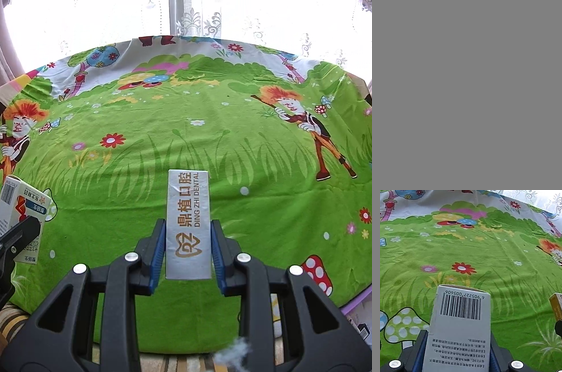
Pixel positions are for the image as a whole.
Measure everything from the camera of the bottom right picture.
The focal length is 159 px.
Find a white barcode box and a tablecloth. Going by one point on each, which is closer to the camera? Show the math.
White barcode box: pixel (459, 338), depth ~ 9.5 cm
Tablecloth: pixel (483, 248), depth ~ 32.2 cm
Compare the depths: 9.5 < 32.2
Closer to the camera: white barcode box
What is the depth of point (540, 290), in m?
0.27
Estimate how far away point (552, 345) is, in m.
0.20
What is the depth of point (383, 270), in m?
0.23
